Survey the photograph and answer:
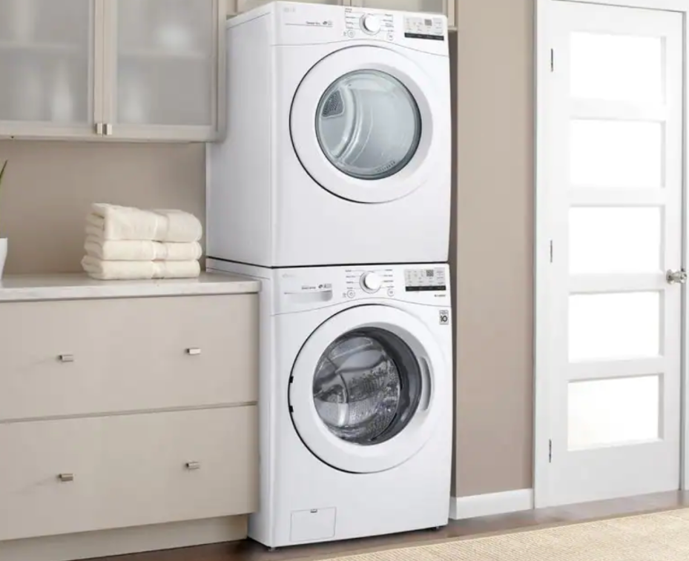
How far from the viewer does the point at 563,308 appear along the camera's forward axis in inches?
179

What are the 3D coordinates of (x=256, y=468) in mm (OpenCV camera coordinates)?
(-277, 597, 3897)

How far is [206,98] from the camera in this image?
13.2 ft

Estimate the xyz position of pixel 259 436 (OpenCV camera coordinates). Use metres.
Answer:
(-0.27, 0.49, 3.89)

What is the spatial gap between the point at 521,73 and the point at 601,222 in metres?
0.66

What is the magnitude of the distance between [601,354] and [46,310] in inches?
85.3

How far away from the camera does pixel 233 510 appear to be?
387 centimetres

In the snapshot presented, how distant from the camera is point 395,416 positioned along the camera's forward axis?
410 cm

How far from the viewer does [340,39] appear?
3876 mm

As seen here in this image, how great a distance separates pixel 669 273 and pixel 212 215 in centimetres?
180

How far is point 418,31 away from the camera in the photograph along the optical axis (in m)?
4.03

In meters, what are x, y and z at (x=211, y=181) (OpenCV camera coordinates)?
(-0.46, -0.34, 4.26)

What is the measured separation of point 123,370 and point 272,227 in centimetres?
63

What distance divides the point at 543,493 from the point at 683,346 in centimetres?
85

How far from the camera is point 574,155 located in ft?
15.1

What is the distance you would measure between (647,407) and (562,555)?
1.14m

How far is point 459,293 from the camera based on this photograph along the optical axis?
14.2 feet

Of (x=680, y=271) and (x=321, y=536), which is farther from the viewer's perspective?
(x=680, y=271)

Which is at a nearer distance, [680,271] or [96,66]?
[96,66]

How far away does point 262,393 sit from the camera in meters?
3.87

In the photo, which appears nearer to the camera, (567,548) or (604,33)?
(567,548)
